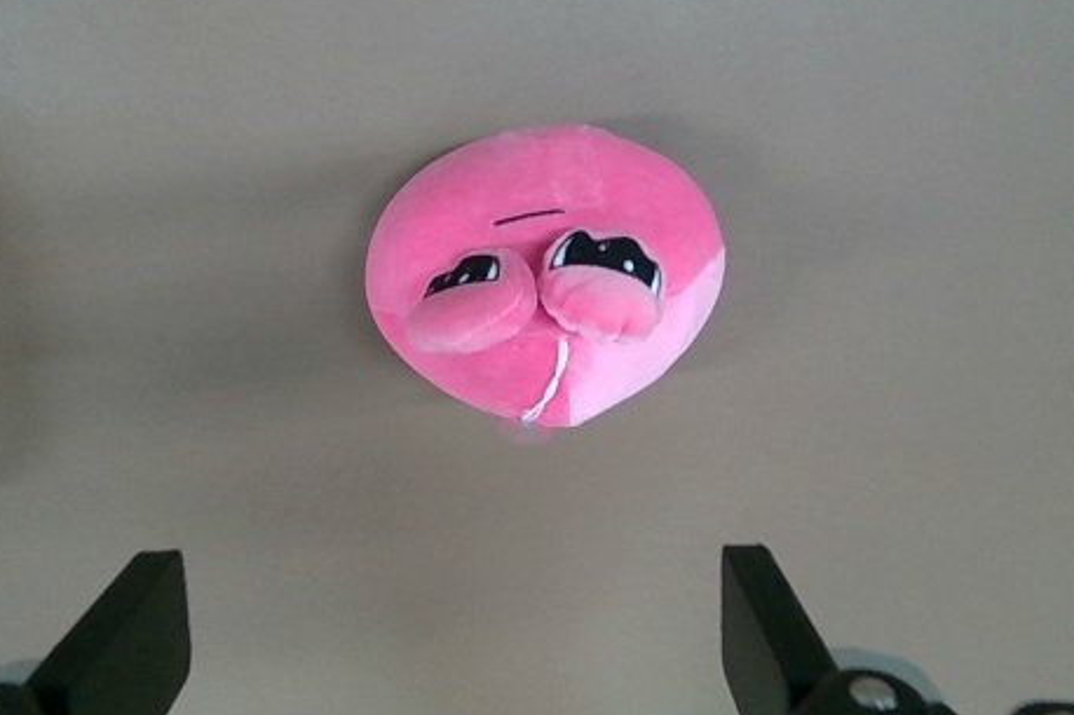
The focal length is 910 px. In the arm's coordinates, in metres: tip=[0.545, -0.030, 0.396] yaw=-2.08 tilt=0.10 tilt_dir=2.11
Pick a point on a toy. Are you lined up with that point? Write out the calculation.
Toy: at (547, 263)
Where the gripper would land: (510, 264)
Offset right in the image ≈ 0.016 m
Offset up in the image ≈ -0.002 m
Image right, in the arm's axes = (cos(yaw), sin(yaw)) = (cos(-2.08), sin(-2.08)) = (-0.487, -0.873)
Image up, in the arm's axes = (-sin(yaw), cos(yaw)) = (0.873, -0.487)
Move = offset right * image right + offset up * image up = 0.016 * (-0.487, -0.873) + (-0.002) * (0.873, -0.487) = (-0.010, -0.013) m
New position = tip + move = (0.545, -0.030) + (-0.010, -0.013) = (0.535, -0.043) m
Distance to move = sqrt((-0.010)^2 + (-0.013)^2) = 0.016 m
Lined up (within 0.02 m)? 0.016 < 0.02, so yes
